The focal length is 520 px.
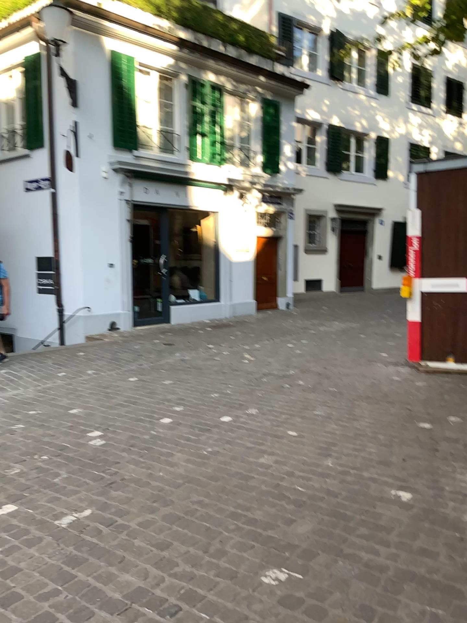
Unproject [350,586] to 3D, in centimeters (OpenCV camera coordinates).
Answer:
(47, 113, 209)

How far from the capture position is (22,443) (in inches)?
155

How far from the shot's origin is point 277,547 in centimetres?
237

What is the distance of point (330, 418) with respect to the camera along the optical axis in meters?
4.27

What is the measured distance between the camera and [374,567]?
221cm

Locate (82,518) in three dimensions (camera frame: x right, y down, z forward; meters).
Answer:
(-0.77, 1.10, 2.68)

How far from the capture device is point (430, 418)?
4238 millimetres

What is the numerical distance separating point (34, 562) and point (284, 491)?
4.43ft

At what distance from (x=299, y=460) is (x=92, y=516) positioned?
4.51 feet

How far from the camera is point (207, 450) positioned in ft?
12.0

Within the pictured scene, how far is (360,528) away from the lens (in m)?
2.52

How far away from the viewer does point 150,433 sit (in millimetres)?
4066

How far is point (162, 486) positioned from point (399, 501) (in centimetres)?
133

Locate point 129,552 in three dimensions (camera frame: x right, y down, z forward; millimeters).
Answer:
(-469, 1122, 2348)

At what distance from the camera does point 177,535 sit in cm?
249
